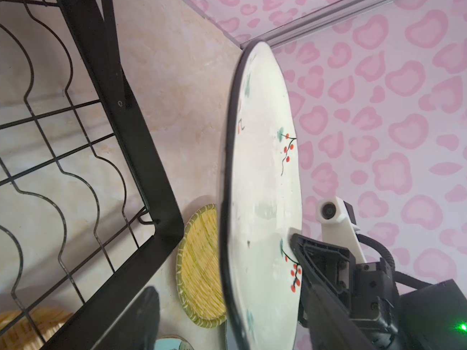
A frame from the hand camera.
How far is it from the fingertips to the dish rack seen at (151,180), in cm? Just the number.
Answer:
20.8
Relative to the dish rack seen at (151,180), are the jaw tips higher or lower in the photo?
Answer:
lower
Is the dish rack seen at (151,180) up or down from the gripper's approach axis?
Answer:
down
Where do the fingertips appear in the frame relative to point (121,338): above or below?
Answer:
above
